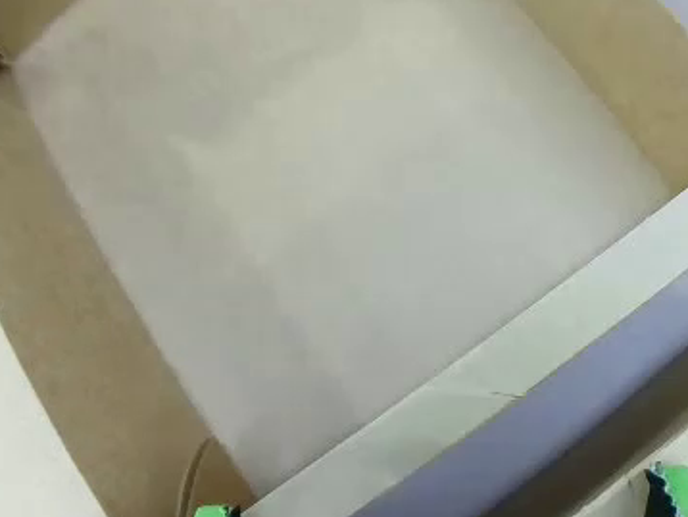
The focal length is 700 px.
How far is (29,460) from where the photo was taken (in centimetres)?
16.9

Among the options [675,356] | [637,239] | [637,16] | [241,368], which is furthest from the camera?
[241,368]

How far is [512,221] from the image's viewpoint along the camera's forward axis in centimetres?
23.9

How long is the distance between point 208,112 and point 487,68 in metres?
0.109

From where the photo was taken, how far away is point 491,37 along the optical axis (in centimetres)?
25.2

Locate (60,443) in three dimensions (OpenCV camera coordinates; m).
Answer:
(-0.075, 0.047, 0.168)

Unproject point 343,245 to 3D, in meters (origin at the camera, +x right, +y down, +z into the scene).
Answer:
(0.000, -0.005, 0.250)

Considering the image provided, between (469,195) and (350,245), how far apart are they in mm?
46

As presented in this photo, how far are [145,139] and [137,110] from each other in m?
0.014

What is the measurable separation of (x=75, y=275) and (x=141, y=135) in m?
0.068

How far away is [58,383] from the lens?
18.4cm

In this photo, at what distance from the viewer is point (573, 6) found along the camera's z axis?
8.32 inches

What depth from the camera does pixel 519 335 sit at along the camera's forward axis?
0.160 metres

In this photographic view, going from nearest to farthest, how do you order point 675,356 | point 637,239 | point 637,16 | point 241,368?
point 637,239, point 637,16, point 675,356, point 241,368

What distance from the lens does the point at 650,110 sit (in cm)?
20.7

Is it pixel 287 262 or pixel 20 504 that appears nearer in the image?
pixel 20 504

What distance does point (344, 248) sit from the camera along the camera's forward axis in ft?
0.818

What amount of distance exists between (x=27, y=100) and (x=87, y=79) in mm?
33

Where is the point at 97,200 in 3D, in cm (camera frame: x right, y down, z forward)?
(-10.1, -2.5, 27.4)

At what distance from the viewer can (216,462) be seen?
23.5cm

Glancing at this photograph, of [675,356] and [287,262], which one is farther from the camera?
[287,262]

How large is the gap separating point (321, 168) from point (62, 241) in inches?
3.95
